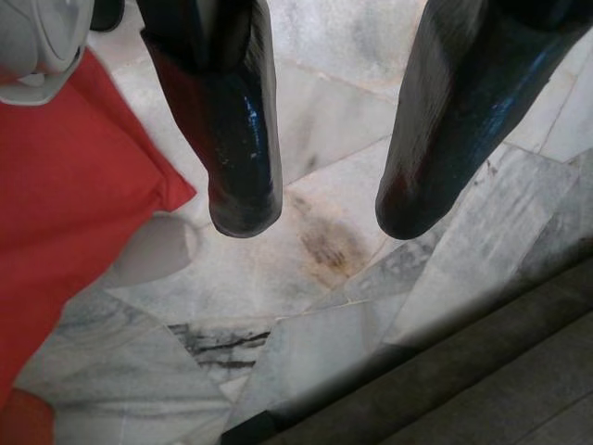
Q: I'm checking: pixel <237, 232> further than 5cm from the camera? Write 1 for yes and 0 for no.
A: 1
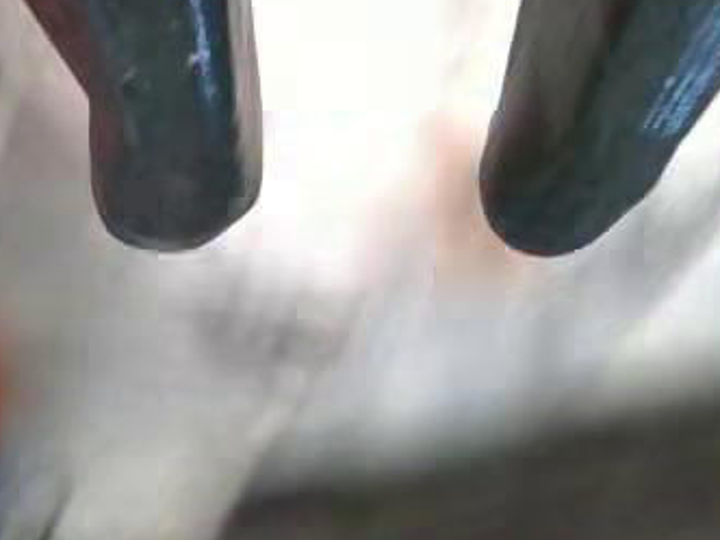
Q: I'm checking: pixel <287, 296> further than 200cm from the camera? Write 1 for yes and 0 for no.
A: 0
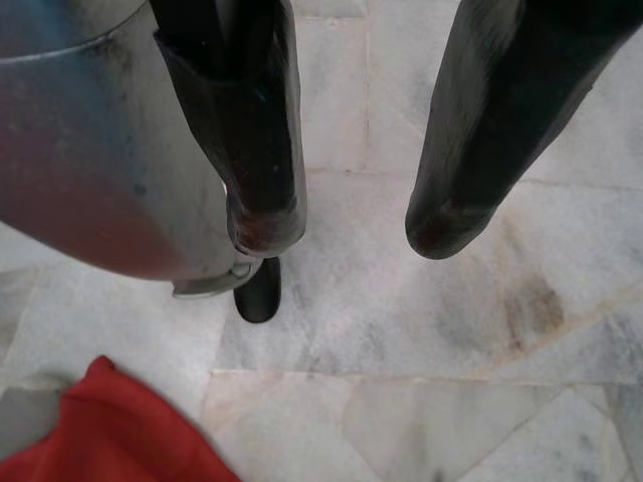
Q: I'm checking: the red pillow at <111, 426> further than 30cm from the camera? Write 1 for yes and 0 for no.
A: 1
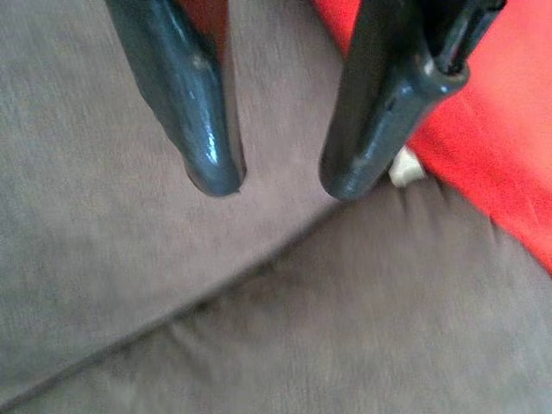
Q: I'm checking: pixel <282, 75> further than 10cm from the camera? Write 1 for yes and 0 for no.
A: 1
